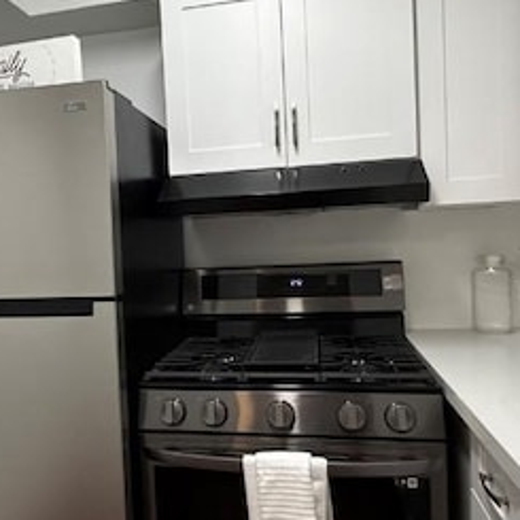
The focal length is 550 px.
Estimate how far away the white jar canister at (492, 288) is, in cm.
187.3
